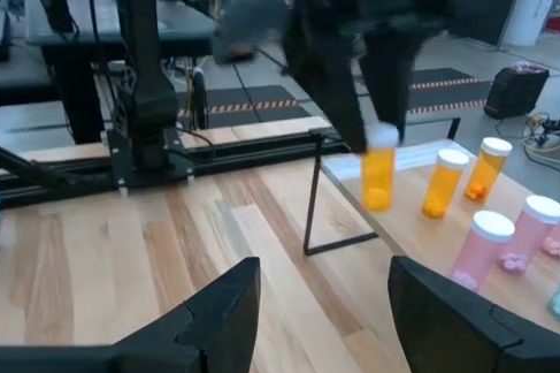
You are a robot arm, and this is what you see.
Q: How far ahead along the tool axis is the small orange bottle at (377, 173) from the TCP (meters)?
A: 0.163 m.
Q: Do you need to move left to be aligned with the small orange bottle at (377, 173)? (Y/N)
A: N.
